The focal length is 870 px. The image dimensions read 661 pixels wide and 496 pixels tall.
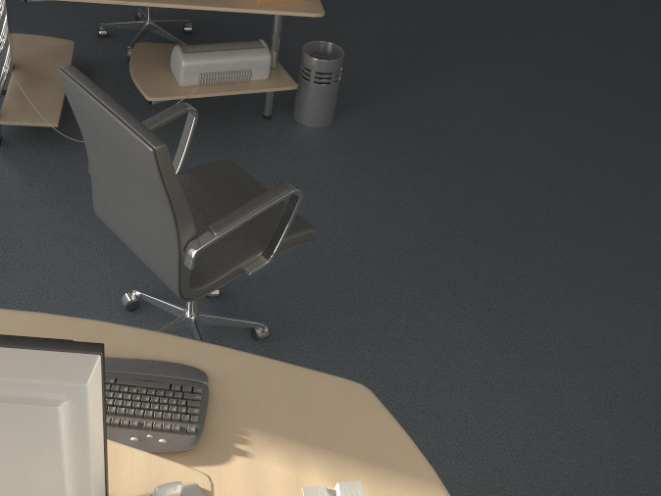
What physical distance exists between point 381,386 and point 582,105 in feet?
8.58

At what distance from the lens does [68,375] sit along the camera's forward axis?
123 centimetres

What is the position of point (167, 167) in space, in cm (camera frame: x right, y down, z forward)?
(-42, -21, 222)

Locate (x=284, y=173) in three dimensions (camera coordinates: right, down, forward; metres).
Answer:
(-0.21, -0.34, 4.03)

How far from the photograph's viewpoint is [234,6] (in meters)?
3.63

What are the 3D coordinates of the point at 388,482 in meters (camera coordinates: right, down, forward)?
(0.12, 0.50, 1.84)

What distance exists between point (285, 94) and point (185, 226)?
2.36 meters

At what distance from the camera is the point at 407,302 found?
3.45 metres

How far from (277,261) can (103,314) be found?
0.75m

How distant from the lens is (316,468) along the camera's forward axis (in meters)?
1.84

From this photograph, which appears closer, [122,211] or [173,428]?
[173,428]

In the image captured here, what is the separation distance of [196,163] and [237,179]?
1.08 meters

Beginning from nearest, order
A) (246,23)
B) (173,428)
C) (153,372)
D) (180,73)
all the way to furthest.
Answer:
(173,428) < (153,372) < (180,73) < (246,23)

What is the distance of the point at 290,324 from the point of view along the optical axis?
324cm

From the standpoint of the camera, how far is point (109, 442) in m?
1.62

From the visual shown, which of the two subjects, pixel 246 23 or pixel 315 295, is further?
pixel 246 23

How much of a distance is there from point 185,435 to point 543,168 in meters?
3.01

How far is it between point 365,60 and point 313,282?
2.04 metres

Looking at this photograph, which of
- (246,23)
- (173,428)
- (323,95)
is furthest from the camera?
(246,23)

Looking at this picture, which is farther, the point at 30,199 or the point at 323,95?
the point at 323,95

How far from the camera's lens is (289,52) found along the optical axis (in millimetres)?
5016

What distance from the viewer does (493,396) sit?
3.11 meters

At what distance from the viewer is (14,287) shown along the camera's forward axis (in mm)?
3177
